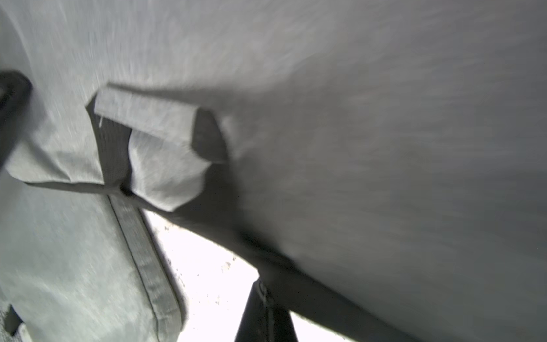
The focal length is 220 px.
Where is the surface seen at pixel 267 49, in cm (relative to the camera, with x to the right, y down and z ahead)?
(-0.3, -4.8, 9.4)

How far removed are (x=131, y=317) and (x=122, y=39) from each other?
0.21m

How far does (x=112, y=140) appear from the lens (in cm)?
13.2

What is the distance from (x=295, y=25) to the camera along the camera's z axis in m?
0.09

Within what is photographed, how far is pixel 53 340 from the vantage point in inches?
11.35

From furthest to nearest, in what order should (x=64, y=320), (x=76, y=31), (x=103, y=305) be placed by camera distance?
(x=64, y=320), (x=103, y=305), (x=76, y=31)

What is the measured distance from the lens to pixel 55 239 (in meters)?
0.25

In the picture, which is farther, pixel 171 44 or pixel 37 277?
pixel 37 277

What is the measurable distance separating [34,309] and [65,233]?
6.49 inches

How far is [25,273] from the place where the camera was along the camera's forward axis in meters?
0.29

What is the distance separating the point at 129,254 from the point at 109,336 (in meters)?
0.10

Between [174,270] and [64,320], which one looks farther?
[64,320]

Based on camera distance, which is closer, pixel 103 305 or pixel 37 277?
pixel 103 305

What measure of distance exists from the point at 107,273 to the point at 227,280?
0.411 ft

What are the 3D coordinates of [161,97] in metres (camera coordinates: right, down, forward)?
(-0.060, -0.037, 0.117)

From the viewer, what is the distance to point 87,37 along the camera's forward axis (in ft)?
0.45

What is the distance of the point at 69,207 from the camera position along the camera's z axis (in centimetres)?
22.6

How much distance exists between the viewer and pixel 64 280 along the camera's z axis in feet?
0.80

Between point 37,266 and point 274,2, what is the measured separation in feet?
1.27

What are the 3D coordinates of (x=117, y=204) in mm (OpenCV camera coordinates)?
(-148, 30, 206)

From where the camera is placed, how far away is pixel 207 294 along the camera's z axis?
0.631 ft

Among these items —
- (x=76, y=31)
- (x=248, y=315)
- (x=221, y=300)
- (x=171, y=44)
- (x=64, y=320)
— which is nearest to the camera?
(x=248, y=315)

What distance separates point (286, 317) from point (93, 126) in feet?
0.46
